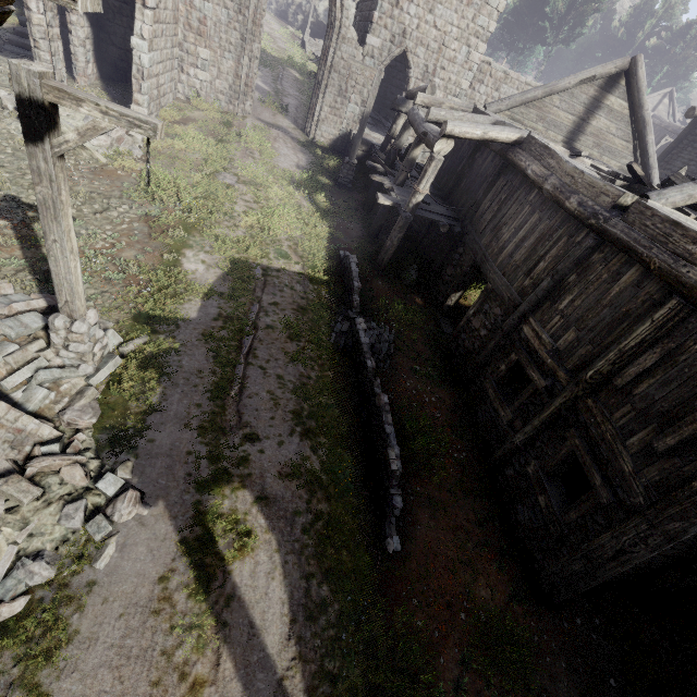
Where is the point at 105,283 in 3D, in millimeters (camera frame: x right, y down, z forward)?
(-5817, -1549, 8328)

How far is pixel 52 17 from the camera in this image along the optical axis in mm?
12328

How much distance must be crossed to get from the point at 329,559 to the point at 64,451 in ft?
15.0

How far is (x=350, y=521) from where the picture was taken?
6.48 meters

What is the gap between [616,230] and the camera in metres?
6.82

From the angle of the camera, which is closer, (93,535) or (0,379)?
(93,535)

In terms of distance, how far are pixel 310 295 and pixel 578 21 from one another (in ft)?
180

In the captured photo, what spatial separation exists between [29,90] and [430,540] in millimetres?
8965

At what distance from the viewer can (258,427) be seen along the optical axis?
705 cm

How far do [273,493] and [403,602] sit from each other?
9.39 feet

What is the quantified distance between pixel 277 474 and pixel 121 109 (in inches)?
231

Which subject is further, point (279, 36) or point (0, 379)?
point (279, 36)

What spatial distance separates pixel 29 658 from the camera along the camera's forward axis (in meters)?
4.07

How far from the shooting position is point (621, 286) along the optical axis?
656 cm

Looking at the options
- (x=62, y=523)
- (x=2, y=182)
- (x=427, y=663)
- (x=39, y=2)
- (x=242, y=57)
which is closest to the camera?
(x=62, y=523)

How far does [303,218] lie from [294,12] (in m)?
50.7

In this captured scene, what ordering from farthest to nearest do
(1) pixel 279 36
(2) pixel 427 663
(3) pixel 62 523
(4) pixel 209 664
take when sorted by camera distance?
1. (1) pixel 279 36
2. (2) pixel 427 663
3. (3) pixel 62 523
4. (4) pixel 209 664

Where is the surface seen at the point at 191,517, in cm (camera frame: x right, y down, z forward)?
(-251, 270, 556)

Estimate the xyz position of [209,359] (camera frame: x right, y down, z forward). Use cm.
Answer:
(-309, 25, 775)

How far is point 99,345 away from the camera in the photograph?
21.5ft

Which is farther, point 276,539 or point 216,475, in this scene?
point 216,475

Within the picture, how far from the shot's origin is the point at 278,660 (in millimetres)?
4746

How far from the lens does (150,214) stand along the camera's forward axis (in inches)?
421
